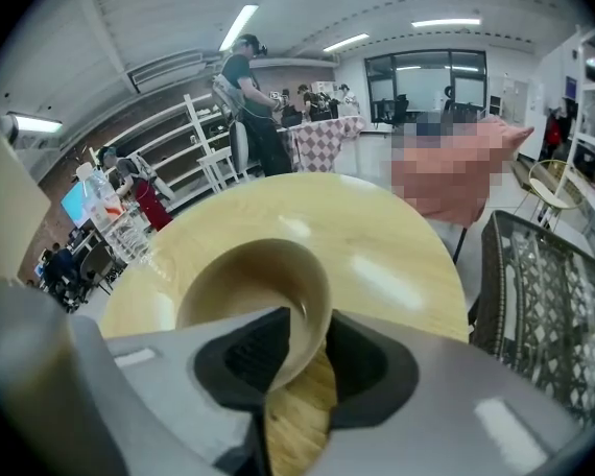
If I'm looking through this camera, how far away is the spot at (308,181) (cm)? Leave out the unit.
34.5
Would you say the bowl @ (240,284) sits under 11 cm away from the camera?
No
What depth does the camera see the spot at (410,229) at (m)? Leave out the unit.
0.170
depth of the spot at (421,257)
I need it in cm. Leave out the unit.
13.9
